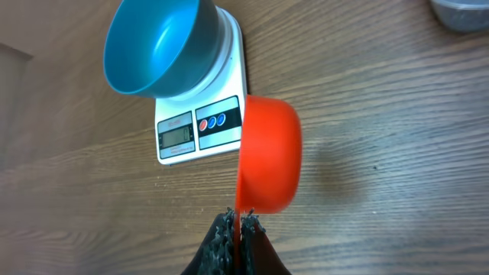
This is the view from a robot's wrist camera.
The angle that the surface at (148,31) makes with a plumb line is 22°.
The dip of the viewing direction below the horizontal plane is 56°.
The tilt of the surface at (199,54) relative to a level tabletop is 74°.
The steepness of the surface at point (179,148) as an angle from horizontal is 7°.
